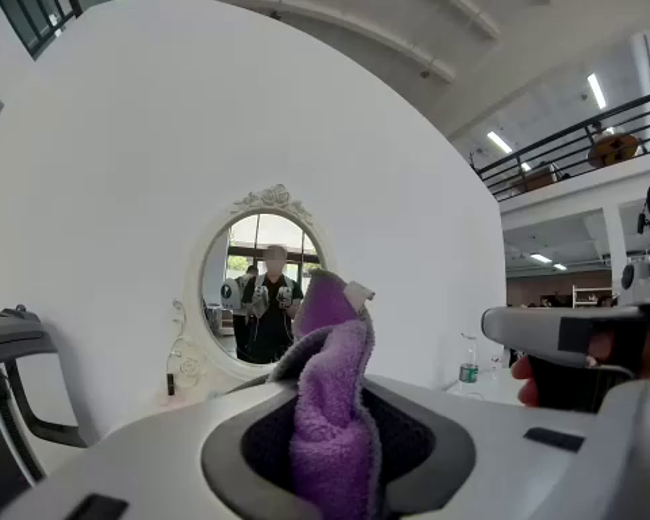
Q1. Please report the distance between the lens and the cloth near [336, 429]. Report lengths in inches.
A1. about 2.5 in

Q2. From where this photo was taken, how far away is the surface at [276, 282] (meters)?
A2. about 0.737 m

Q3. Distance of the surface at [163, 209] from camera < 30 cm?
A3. no

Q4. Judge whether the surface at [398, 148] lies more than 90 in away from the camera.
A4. no

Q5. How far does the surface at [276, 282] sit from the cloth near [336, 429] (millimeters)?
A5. about 697 mm

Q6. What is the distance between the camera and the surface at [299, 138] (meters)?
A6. about 0.797 m

